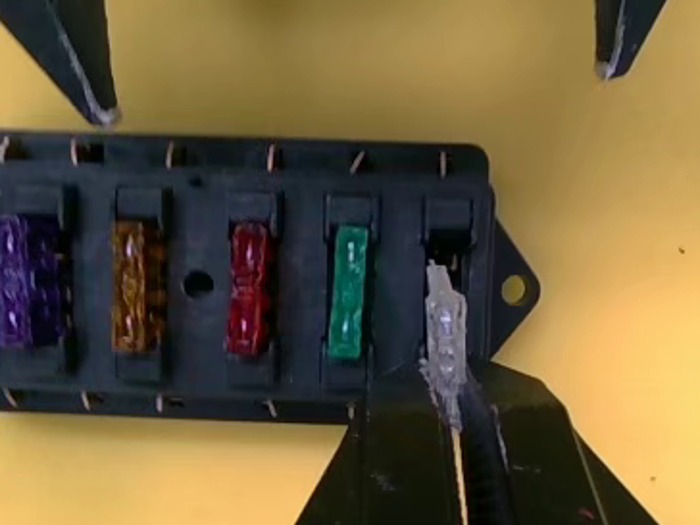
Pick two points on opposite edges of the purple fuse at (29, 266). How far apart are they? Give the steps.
Real span: about 2.1 cm
Edges: (27, 216), (33, 347)
Span in pixels = sqrt((33 - 27)^2 + (347 - 216)^2) = 131 px
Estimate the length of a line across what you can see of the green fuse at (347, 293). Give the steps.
Real span: about 2.2 cm
Edges: (343, 361), (352, 226)
Span in pixels = sqrt((352 - 343)^2 + (361 - 226)^2) = 135 px
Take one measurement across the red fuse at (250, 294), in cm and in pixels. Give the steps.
Real span: about 2.2 cm
Edges: (247, 357), (254, 224)
Span in pixels = sqrt((254 - 247)^2 + (357 - 224)^2) = 133 px
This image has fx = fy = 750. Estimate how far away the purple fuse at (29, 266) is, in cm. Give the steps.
Depth = focal length * real span / span in pixels = 750 * 2.1 / 131 = 12.0 cm
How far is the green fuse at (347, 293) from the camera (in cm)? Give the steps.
Depth = focal length * real span / span in pixels = 750 * 2.2 / 135 = 12.2 cm
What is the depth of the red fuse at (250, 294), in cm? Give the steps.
Depth = focal length * real span / span in pixels = 750 * 2.2 / 133 = 12.4 cm
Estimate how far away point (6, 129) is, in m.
0.137
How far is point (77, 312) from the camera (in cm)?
12.8
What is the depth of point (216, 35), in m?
0.141
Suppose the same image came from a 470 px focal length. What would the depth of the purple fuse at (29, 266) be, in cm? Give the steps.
Depth = focal length * real span / span in pixels = 470 * 2.1 / 131 = 7.5 cm
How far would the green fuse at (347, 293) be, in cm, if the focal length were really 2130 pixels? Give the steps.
Depth = focal length * real span / span in pixels = 2130 * 2.2 / 135 = 34.7 cm
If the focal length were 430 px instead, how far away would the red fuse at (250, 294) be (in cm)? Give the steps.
Depth = focal length * real span / span in pixels = 430 * 2.2 / 133 = 7.1 cm
